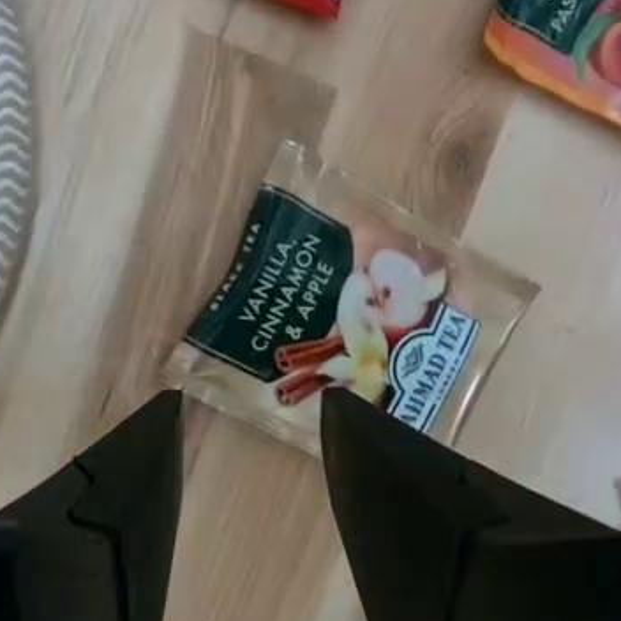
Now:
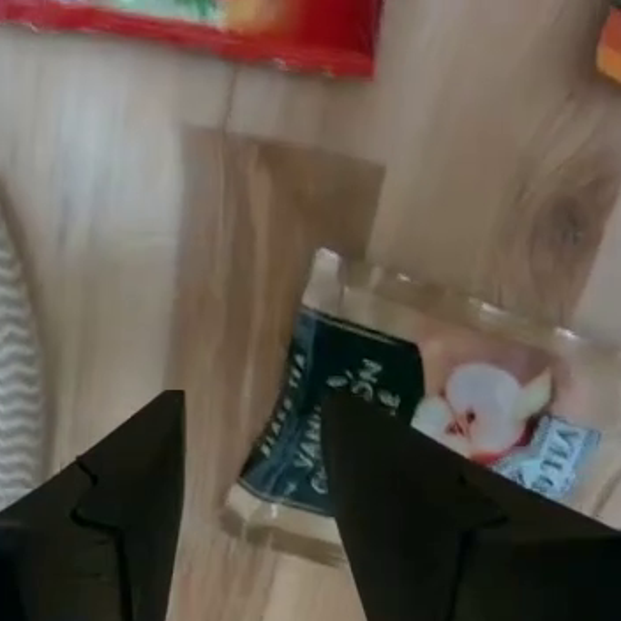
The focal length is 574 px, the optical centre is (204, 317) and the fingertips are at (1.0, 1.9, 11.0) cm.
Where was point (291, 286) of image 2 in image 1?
[256, 167]
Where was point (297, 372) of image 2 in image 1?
[252, 238]
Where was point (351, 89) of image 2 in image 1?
[319, 30]
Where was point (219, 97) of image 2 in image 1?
[221, 13]
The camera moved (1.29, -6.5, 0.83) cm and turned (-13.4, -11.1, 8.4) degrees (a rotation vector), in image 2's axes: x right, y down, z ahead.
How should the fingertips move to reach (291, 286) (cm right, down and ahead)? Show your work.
In image 1: (256, 167)
Lens distortion: small
Corrected for the turn = (256, 167) rotated by (13.4, 11.1, -8.4) degrees = (346, -13)
Shift in y = -13 - 286 = -299 px
Pixels from centre = -13 - 317 = -330 px
Depth = (focal length * move down - pixels from centre * move ahead) / shift = (574 * (-6.5) - (-330) * 0.83) / (-299) = (-3731 - (-273.9)) / (-299) = -3457.1 / (-299) = 11.6 cm
Right of the camera = (x - centre x) * depth / focal length = (291 - 204) * 11.6 / 574 = 1.8 cm
Down from the camera = (y - centre y) * depth / focal length = (286 - 317) * 11.6 / 574 = -0.6 cm
Offset = (right, down, depth) - fingertips = (1.8, -0.6, 11.6) - (1.0, 1.9, 11.0) = (0.8, -2.5, 0.6) cm
Would the fingertips close on that exact spot? no
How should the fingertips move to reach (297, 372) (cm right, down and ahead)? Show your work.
In image 1: (252, 238)
Lens distortion: small
Corrected for the turn = (252, 238) rotated by (13.4, 11.1, -8.4) degrees = (350, 73)
Shift in y = 73 - 372 = -299 px
Pixels from centre = 73 - 317 = -244 px
Depth = (focal length * move down - pixels from centre * move ahead) / shift = (574 * (-6.5) - (-244) * 0.83) / (-299) = (-3731 - (-202.52)) / (-299) = -3528.48 / (-299) = 11.8 cm
Right of the camera = (x - centre x) * depth / focal length = (297 - 204) * 11.8 / 574 = 1.9 cm
Down from the camera = (y - centre y) * depth / focal length = (372 - 317) * 11.8 / 574 = 1.1 cm
Offset = (right, down, depth) - fingertips = (1.9, 1.1, 11.8) - (1.0, 1.9, 11.0) = (0.9, -0.8, 0.8) cm
Would the fingertips close on that exact spot? maybe
